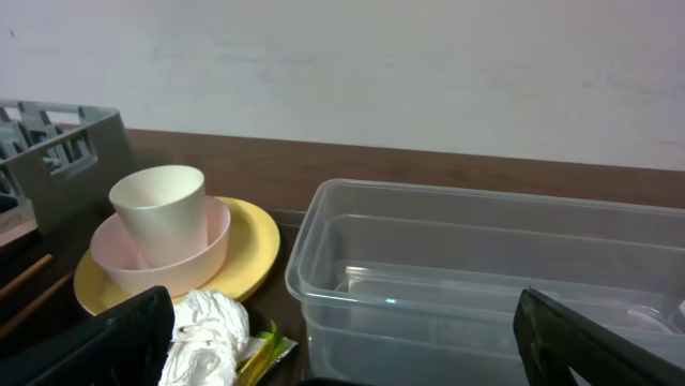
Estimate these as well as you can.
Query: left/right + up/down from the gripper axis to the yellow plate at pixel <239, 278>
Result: left by 0.094 m / down by 0.135 m
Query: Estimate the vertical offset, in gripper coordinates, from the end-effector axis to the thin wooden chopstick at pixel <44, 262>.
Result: down by 0.131 m
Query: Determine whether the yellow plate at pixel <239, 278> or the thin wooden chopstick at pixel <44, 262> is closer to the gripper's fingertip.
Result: the yellow plate
